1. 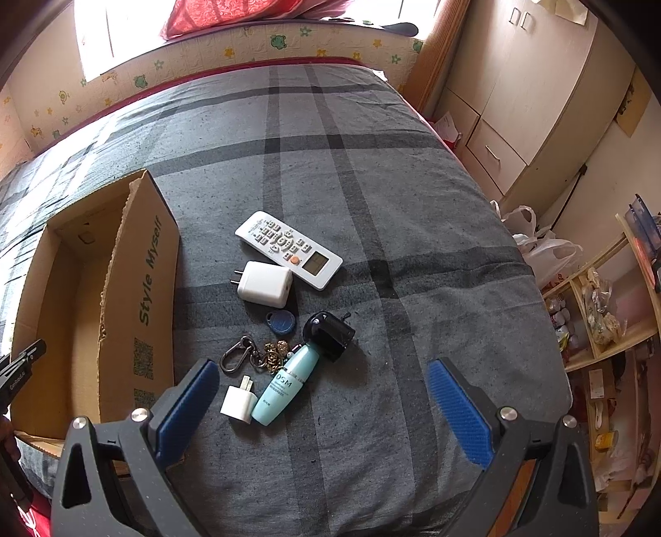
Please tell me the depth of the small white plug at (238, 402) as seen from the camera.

approx. 204 millimetres

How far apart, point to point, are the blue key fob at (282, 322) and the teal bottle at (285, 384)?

approx. 68 millimetres

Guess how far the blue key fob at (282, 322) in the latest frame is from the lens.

approx. 260 millimetres

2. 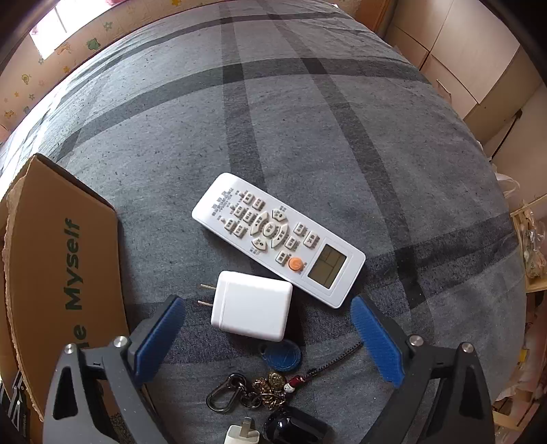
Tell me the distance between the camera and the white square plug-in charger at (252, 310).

approx. 129 millimetres

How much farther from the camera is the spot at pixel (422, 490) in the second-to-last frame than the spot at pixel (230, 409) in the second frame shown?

50 millimetres

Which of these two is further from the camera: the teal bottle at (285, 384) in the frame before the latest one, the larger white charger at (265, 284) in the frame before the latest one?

the larger white charger

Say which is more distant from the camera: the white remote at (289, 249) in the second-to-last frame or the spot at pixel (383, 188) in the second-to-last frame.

the spot at pixel (383, 188) in the second-to-last frame

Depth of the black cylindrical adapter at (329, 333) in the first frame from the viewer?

approx. 226 millimetres

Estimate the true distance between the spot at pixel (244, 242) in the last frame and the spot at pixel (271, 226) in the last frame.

approx. 22 millimetres

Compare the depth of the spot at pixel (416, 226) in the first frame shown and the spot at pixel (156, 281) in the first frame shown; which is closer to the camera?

the spot at pixel (156, 281) in the first frame shown

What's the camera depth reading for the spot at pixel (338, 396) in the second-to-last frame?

approx. 228 millimetres

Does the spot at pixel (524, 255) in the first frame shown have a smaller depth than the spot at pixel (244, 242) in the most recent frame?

no

